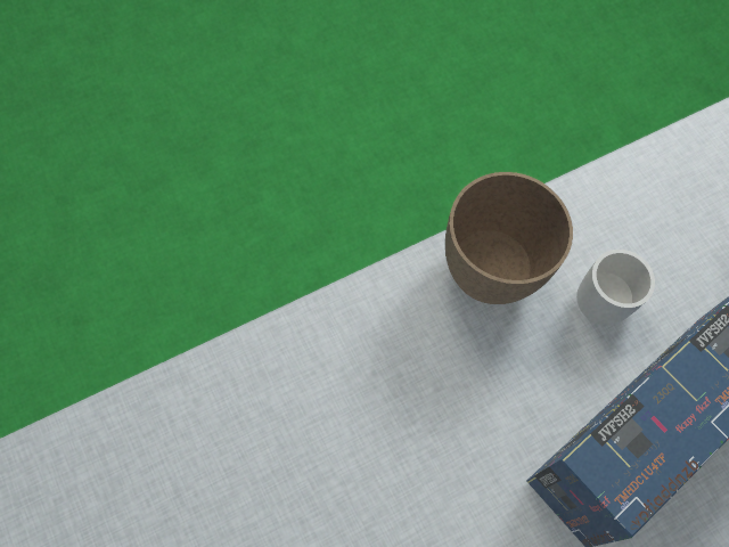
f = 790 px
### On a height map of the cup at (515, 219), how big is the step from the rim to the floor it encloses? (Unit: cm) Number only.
5.7

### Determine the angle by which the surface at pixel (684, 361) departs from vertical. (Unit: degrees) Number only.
90

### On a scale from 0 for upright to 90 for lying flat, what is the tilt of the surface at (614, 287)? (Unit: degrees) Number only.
90

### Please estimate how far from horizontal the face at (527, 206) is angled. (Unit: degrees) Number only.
83

